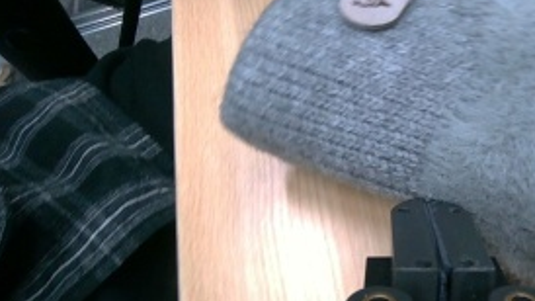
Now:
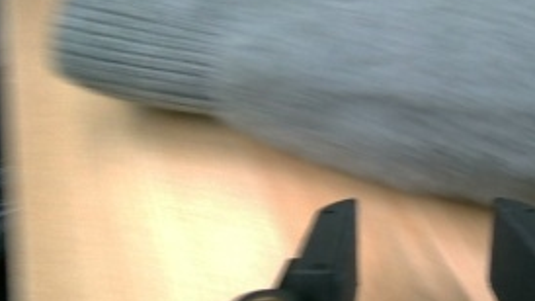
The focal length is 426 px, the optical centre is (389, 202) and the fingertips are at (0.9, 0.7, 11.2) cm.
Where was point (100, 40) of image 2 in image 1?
[284, 102]
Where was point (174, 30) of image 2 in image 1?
[379, 101]
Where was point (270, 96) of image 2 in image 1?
[499, 214]
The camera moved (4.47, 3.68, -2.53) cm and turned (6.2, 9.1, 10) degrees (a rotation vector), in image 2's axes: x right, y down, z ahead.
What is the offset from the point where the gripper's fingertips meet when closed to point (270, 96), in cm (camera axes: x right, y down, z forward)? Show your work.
Same point in image 1: (499, 214)
Lens distortion: small
Without the rotation = (499, 214) rotated by (-6.2, -9.1, -10) degrees = (434, 246)
Shift in x = 434 - 270 = 164 px
Pixels from centre = 434 - 389 = 45 px
Depth = (focal length * move right - pixels from centre * move ahead) / shift = (426 * 4.47 - 45 * (-2.53)) / 164 = (1904.22 - (-113.85)) / 164 = 2018.07 / 164 = 12.3 cm
Right of the camera = (x - centre x) * depth / focal length = (270 - 389) * 12.3 / 426 = -3.4 cm
Down from the camera = (y - centre y) * depth / focal length = (96 - 202) * 12.3 / 426 = -3.1 cm
Offset = (right, down, depth) - fingertips = (-3.4, -3.1, 12.3) - (0.9, 0.7, 11.2) = (-4.3, -3.8, 1.1) cm
If I closed now, would that point be between the fingertips? no
